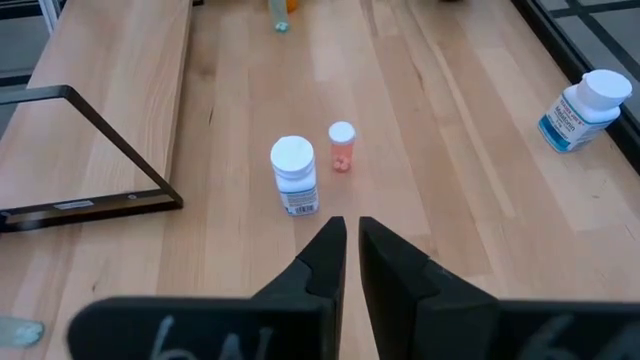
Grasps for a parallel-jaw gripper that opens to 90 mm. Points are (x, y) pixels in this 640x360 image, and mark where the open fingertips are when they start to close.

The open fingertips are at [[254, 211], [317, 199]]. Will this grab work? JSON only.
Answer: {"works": false, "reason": "slips"}

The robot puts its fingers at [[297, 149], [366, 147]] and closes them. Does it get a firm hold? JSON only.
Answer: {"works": false, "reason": "finger_hits_object"}

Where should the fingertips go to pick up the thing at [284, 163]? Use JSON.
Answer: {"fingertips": [[266, 177], [326, 170]]}

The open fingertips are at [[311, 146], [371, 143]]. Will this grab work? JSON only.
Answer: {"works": true}

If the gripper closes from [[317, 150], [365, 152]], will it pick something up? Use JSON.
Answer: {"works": true}

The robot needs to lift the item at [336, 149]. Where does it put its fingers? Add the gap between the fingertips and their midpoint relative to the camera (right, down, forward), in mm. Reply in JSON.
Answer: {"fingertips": [[321, 149], [362, 149]], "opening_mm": 45, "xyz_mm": [24, -31, 352]}

